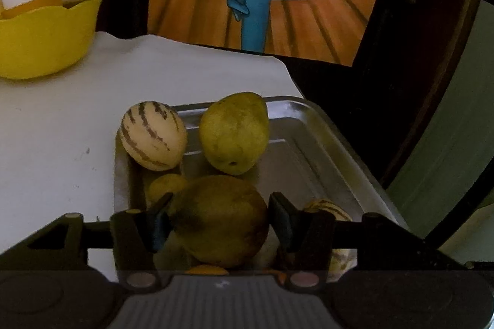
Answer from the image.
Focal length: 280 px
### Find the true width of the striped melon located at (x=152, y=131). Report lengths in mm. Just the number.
55

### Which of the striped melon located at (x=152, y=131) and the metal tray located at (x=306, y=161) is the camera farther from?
metal tray

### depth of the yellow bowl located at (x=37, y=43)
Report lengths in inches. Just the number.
9.9

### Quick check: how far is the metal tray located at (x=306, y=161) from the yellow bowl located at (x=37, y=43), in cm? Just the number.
31.1

